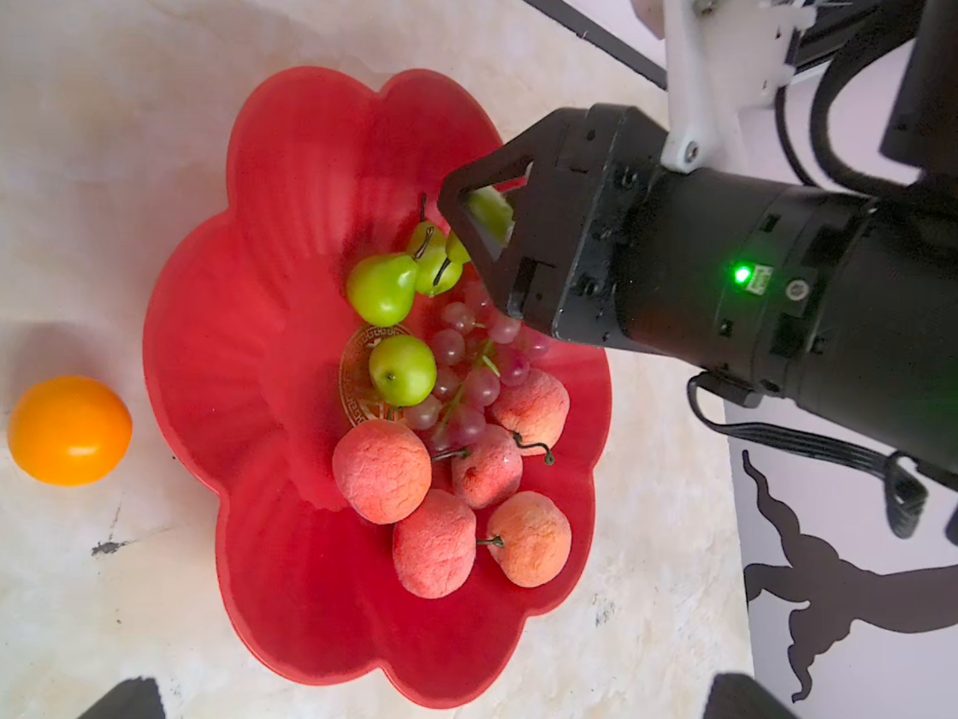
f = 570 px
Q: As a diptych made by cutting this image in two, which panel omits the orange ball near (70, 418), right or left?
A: right
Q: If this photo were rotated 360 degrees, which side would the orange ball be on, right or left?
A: left
